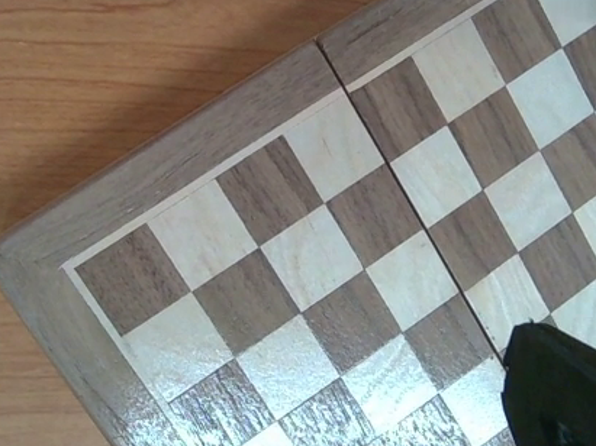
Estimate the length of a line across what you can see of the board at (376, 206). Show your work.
Actual size ≈ 18.1 cm
Opposite edges: (289, 55), (511, 437)
Size in the image = √((511 - 289)² + (437 - 55)²) = 442 px
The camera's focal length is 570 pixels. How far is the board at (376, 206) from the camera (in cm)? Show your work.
Distance = focal length · actual size / size in the image = 570 · 18.1 / 442 = 23.3 cm
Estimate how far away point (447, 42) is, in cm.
21.9
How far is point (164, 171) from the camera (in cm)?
20.4
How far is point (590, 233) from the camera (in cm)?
23.4
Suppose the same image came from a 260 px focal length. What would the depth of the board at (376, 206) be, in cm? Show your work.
Distance = focal length · actual size / size in the image = 260 · 18.1 / 442 = 10.6 cm
